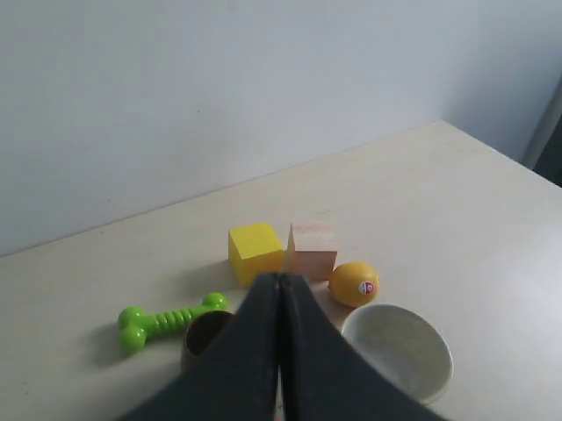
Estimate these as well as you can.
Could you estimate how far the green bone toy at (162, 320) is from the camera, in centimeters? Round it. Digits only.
53
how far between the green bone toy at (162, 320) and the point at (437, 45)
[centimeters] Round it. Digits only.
71
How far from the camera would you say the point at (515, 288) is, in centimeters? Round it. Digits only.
64
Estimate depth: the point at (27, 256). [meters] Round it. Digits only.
0.62
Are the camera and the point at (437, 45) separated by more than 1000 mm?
No
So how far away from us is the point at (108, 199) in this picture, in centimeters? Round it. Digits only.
65
